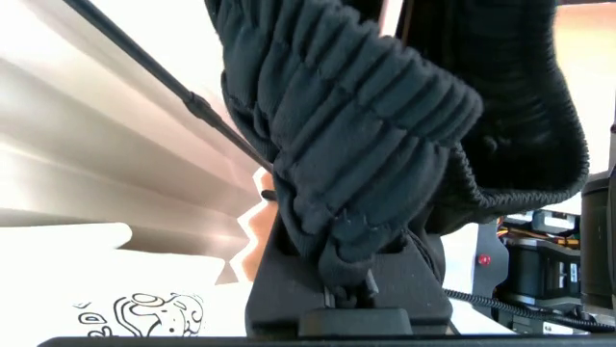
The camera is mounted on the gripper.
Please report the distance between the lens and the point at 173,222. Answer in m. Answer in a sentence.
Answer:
Its depth is about 0.829 m.
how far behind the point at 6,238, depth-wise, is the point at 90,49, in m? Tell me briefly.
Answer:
0.174 m, approximately.
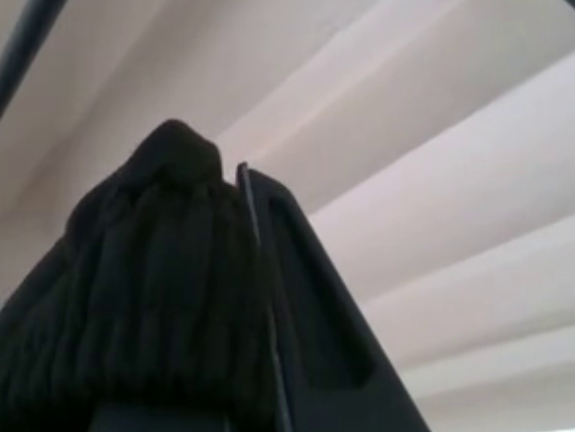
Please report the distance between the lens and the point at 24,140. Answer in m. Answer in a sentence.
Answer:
Its depth is about 0.848 m.
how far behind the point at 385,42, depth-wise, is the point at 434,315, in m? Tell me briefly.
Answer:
0.335 m, approximately.
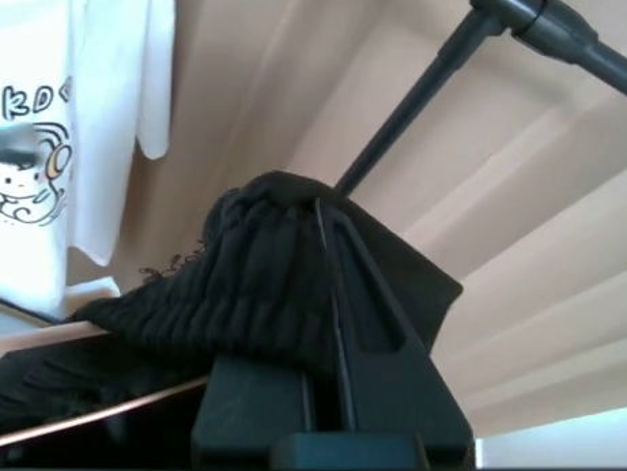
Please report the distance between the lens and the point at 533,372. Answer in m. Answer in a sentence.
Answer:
Its depth is about 1.115 m.
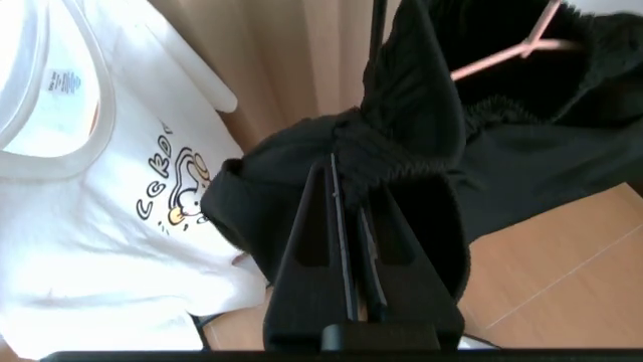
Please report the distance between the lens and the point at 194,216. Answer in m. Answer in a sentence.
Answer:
Its depth is about 0.602 m.
